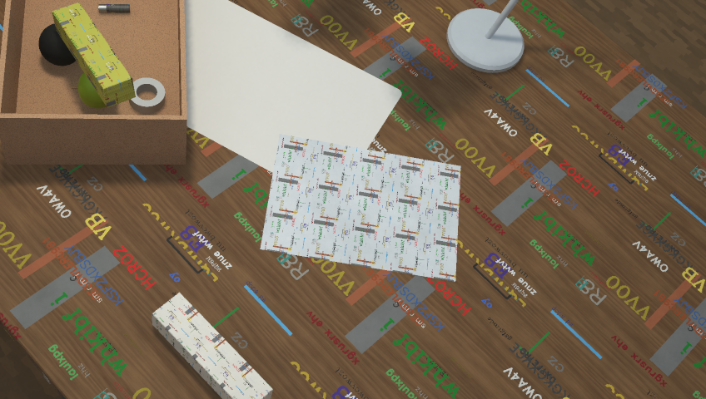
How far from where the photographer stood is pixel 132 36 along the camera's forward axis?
155.9cm

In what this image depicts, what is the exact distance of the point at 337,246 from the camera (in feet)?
4.687

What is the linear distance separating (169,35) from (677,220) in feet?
2.918

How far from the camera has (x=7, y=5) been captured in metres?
1.403

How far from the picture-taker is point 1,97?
1.321 meters

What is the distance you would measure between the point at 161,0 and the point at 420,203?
0.562 meters

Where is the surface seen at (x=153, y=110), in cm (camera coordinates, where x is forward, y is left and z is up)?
(148.6, 31.1, 13.8)

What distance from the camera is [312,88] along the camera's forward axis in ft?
5.153

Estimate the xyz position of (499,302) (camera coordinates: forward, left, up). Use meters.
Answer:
(1.428, -0.220, -0.154)

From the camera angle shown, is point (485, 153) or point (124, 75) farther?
point (485, 153)

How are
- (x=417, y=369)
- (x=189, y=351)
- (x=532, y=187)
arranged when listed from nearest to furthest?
(x=189, y=351) → (x=417, y=369) → (x=532, y=187)

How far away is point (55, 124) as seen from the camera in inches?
52.40

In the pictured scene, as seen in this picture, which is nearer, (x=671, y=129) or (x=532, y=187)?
(x=532, y=187)

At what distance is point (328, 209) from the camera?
4.784 ft

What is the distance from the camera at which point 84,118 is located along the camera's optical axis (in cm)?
132.7

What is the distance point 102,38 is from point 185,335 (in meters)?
0.457

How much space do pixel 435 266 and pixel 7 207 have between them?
0.632m
